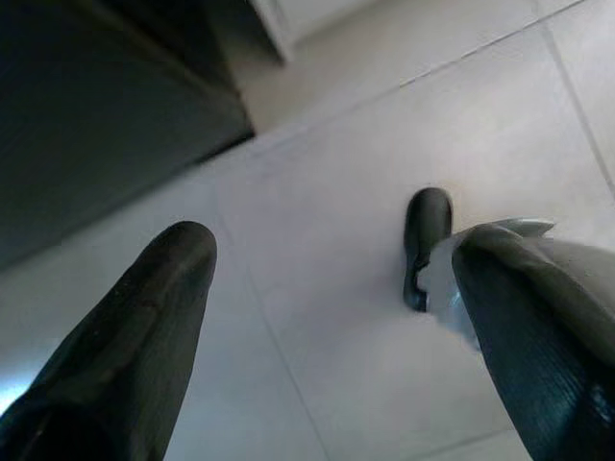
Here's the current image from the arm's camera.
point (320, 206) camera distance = 63.8cm.
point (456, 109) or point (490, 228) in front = Point (490, 228).
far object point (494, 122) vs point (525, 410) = Point (494, 122).
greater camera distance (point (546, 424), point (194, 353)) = Point (194, 353).
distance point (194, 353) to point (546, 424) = 7.2cm.
